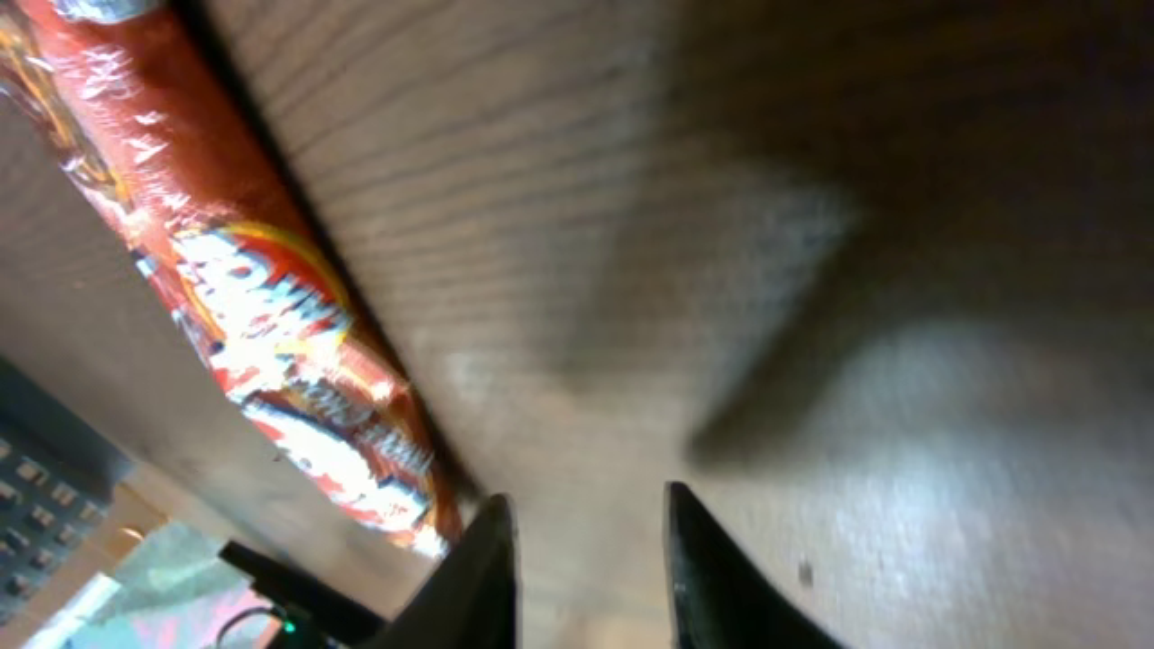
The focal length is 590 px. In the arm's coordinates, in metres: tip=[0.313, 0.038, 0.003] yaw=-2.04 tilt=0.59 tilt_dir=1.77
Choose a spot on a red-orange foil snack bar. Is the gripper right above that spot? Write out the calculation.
Red-orange foil snack bar: at (105, 74)
Where the gripper would land: (609, 467)
Gap right in the image ~ -0.074 m
Gap up in the image ~ 0.060 m
Image right, in the arm's axes = (cos(yaw), sin(yaw)) = (cos(-2.04), sin(-2.04)) = (-0.452, -0.892)
Image up, in the arm's axes = (-sin(yaw), cos(yaw)) = (0.892, -0.452)
Move = gap right * image right + gap up * image up = -0.074 * (-0.452, -0.892) + 0.060 * (0.892, -0.452) = (0.087, 0.039) m
New position = tip + move = (0.313, 0.038) + (0.087, 0.039) = (0.400, 0.077) m
Length of the move = sqrt(0.087**2 + 0.039**2) = 0.095 m
Lined up (within 0.02 m)? 0.095 >= 0.02, so no
